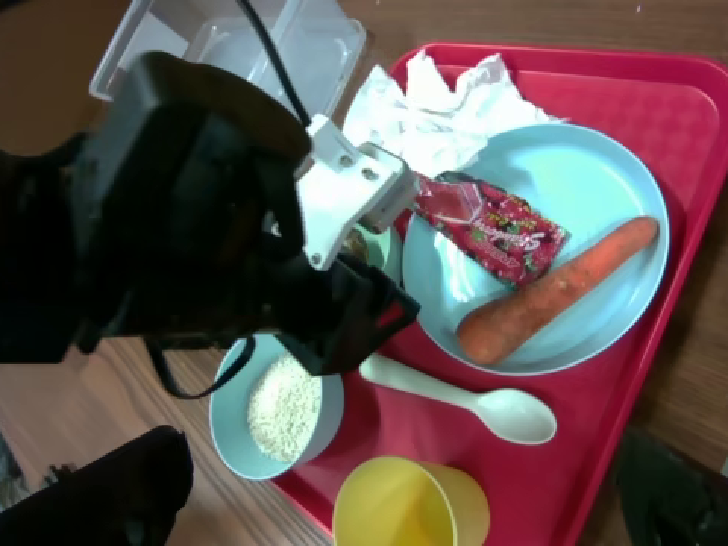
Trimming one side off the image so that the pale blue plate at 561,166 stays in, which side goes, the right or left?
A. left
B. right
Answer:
A
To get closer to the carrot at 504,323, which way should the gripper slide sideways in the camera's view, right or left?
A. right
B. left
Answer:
A
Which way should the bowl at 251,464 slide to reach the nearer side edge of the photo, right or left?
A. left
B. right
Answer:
A
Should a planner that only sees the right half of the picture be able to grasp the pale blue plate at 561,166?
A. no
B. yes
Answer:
B
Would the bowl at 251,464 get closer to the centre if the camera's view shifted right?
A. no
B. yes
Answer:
A
